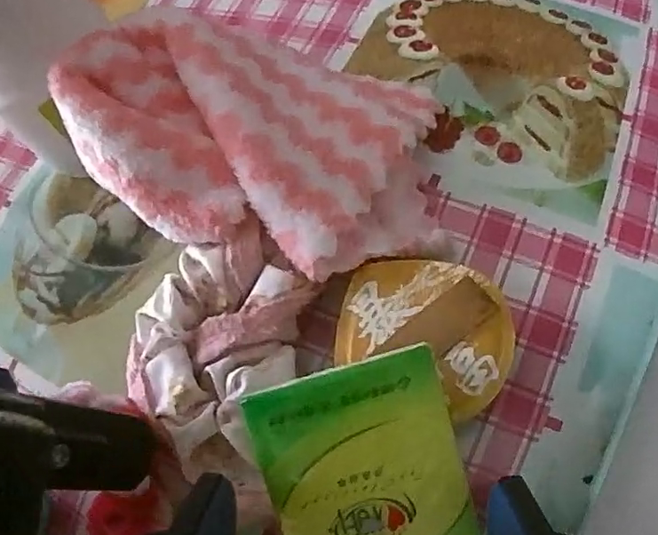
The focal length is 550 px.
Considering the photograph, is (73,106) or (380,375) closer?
(380,375)

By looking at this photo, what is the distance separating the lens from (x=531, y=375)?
0.497 feet

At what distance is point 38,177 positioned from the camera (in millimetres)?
231

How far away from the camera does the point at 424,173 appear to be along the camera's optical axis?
188 mm

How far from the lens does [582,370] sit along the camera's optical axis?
0.490ft

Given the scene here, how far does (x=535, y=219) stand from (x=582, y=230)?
1.7cm

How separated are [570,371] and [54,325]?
0.18 metres

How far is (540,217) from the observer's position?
0.565ft

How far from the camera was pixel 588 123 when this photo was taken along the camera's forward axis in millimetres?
186

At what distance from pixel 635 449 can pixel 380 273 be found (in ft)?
0.30

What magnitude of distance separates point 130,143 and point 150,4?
0.16 m

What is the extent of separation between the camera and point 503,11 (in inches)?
8.48

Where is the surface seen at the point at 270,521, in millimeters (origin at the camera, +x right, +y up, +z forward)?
(-17, -70, 140)

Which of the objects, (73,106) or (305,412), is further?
(73,106)

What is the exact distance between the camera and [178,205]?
15.9 cm

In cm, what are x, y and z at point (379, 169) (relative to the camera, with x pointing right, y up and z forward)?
(1.6, 3.1, 16.9)

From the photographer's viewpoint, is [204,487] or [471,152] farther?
[471,152]

